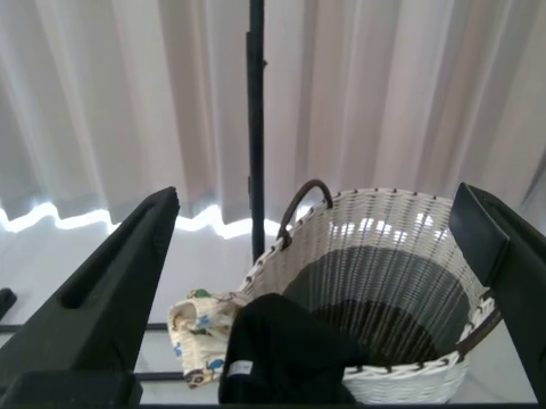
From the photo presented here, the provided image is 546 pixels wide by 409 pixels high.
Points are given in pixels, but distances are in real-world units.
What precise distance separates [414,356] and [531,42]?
85.8 cm

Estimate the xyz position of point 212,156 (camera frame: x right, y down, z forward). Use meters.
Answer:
(-0.192, -0.152, 1.171)

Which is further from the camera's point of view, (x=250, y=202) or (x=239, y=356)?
(x=250, y=202)

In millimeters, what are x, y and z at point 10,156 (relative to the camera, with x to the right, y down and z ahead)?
(-840, -155, 1195)

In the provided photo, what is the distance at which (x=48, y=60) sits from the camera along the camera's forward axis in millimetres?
1027

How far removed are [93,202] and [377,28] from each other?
105.1 centimetres

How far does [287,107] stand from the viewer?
3.465 feet

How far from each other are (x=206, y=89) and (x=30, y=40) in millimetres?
478

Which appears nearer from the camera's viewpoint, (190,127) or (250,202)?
(250,202)

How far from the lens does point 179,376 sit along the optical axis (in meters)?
0.860

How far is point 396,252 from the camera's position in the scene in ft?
2.527

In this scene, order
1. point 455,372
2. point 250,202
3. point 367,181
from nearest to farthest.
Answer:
1. point 455,372
2. point 250,202
3. point 367,181

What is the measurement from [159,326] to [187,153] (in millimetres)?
517

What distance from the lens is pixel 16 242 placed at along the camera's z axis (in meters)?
1.184

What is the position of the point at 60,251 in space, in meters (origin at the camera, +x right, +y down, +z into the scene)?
(-0.660, 0.147, 1.161)

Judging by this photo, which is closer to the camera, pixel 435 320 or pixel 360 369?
pixel 360 369

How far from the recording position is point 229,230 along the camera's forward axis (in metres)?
1.251

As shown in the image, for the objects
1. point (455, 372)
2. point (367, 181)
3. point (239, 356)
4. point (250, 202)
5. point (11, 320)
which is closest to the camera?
point (239, 356)

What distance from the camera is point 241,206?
1245 mm

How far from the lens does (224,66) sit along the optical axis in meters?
1.003

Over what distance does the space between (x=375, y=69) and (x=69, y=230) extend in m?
1.087

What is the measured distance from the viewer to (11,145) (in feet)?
3.869

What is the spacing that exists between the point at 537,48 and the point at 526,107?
16.0cm
